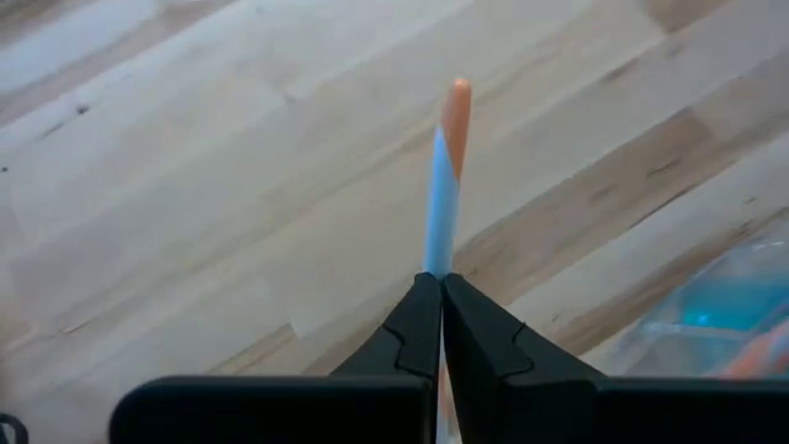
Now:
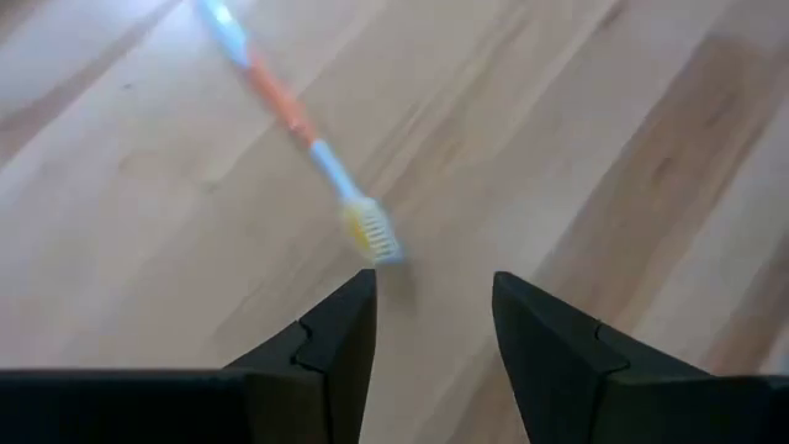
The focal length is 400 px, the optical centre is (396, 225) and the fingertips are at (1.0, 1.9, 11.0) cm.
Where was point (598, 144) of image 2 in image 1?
[565, 161]
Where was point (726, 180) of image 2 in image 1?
[647, 214]
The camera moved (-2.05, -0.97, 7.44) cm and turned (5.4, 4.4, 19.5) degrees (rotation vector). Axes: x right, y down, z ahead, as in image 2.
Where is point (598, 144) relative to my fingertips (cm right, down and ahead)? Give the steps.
Same point in image 1: (565, 161)
Lens distortion: small
Corrected for the turn = (565, 161) rotated by (-5.4, -4.4, -19.5) degrees = (505, 154)
Shift in x = 505 - 598 = -93 px
Pixels from centre = 505 - 396 = 109 px
Depth = (focal length * move right - pixels from centre * move ahead) / shift = (400 * (-2.05) - 109 * 7.44) / (-93) = (-820 - 810.96) / (-93) = -1630.96 / (-93) = 17.5 cm
Right of the camera = (x - centre x) * depth / focal length = (598 - 396) * 17.5 / 400 = 8.8 cm
Down from the camera = (y - centre y) * depth / focal length = (144 - 225) * 17.5 / 400 = -3.5 cm
Offset = (right, down, depth) - fingertips = (8.8, -3.5, 17.5) - (1.0, 1.9, 11.0) = (7.8, -5.4, 6.5) cm
If I closed now, would that point be between the fingertips? no
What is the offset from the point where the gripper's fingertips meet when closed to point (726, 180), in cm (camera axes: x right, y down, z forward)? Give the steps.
Same point in image 1: (647, 214)
Lens distortion: small
Corrected for the turn = (647, 214) rotated by (-5.4, -4.4, -19.5) degrees = (594, 177)
Shift in x = 594 - 726 = -132 px
Pixels from centre = 594 - 396 = 198 px
Depth = (focal length * move right - pixels from centre * move ahead) / shift = (400 * (-2.05) - 198 * 7.44) / (-132) = (-820 - 1473.12) / (-132) = -2293.12 / (-132) = 17.4 cm
Right of the camera: about 14.6 cm
Down from the camera: about -2.0 cm
Offset = (right, down, depth) - fingertips = (14.6, -2.0, 17.4) - (1.0, 1.9, 11.0) = (13.6, -3.9, 6.4) cm
If I closed now, would that point be between the fingertips? no
